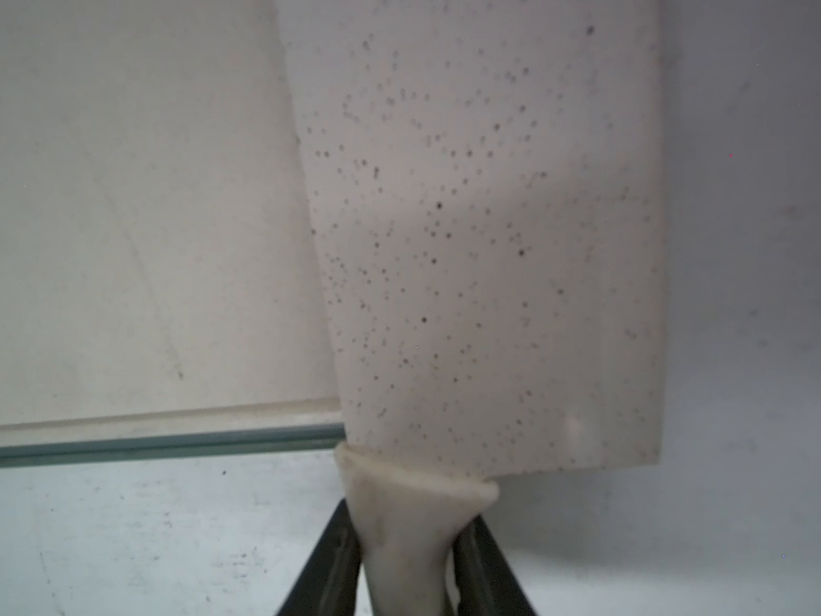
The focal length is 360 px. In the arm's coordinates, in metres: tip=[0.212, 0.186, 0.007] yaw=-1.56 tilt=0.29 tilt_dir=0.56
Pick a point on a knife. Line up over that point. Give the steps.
Knife: pixel (482, 248)
Going straight down, the gripper lands at: (398, 519)
Error right in the image: about 0.018 m
Error up in the image: about 0.068 m
Image right, in the arm's axes = (cos(yaw), sin(yaw)) = (cos(-1.56), sin(-1.56)) = (0.011, -1.000)
Image up, in the arm's axes = (-sin(yaw), cos(yaw)) = (1.000, 0.011)
Move = error right * image right + error up * image up = 0.018 * (0.011, -1.000) + 0.068 * (1.000, 0.011) = (0.068, -0.017) m
Goal = tip + move = (0.212, 0.186) + (0.068, -0.017) = (0.280, 0.169) m
Distance to move = sqrt(0.068^2 + (-0.017)^2) = 0.070 m
Lined up before the move (within 0.02 m)? 0.070 >= 0.02, so no
